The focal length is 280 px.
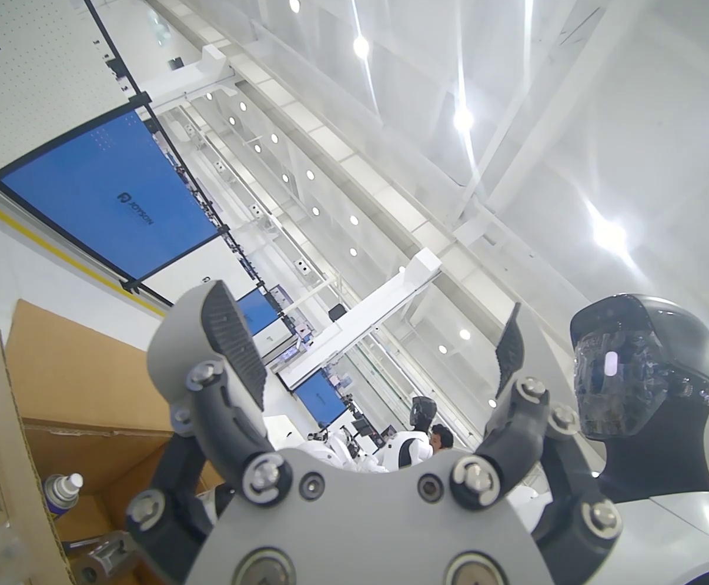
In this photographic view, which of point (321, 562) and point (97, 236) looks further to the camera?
point (97, 236)

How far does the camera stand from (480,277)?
4991 mm

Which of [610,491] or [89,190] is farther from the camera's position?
[89,190]

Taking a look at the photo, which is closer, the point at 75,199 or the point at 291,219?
the point at 75,199

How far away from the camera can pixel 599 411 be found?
0.359m

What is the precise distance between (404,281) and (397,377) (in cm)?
269.4

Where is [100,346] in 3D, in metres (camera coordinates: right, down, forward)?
(-0.346, 0.074, 0.383)

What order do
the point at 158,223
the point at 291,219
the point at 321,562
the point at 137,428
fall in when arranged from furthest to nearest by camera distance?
the point at 291,219
the point at 158,223
the point at 137,428
the point at 321,562

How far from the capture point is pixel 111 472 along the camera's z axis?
43.4cm

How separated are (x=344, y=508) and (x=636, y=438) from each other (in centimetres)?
47.2

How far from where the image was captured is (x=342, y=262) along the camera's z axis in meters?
7.485

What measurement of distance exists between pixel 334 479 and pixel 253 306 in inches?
167.47

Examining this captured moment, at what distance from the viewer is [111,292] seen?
239.4 centimetres

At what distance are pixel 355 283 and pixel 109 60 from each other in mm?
6035

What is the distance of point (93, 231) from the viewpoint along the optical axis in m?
2.148

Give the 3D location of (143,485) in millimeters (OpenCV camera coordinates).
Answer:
(-352, 321, 461)

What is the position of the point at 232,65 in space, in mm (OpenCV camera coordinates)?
(-2992, -5510, 6630)

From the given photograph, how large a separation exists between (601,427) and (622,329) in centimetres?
14.3

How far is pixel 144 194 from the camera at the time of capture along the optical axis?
2.194 m

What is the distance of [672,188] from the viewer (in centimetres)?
245.5

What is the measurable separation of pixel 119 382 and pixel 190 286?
10.349 ft

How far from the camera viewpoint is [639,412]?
318mm

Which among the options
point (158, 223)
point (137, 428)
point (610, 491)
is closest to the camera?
point (610, 491)
